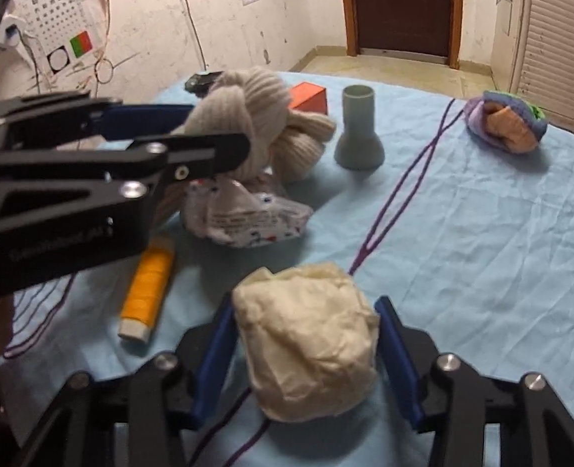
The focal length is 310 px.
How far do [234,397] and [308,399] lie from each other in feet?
0.14

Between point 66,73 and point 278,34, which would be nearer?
point 66,73

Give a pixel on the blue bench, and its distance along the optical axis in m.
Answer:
(526, 275), 0.118 m

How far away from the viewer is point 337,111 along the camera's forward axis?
230 mm

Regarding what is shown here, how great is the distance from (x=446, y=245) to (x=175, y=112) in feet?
0.50

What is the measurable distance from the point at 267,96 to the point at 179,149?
0.05m

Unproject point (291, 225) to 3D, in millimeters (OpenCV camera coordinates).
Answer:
(2, -3, 139)

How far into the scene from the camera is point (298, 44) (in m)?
2.00

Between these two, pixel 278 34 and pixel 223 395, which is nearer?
pixel 223 395

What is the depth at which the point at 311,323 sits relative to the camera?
0.09 m

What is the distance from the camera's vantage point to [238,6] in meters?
1.29

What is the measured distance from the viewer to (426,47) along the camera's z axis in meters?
1.90

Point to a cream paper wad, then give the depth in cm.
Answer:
(306, 340), 8.6 cm

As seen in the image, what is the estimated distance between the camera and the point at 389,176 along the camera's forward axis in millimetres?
176

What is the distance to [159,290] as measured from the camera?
0.14 meters

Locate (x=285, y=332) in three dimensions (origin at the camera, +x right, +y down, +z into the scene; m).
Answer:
(-0.001, 0.030, 0.089)

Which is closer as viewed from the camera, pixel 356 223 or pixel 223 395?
pixel 223 395

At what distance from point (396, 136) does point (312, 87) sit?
2.90 inches

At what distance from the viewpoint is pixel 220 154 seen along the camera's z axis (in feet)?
0.41
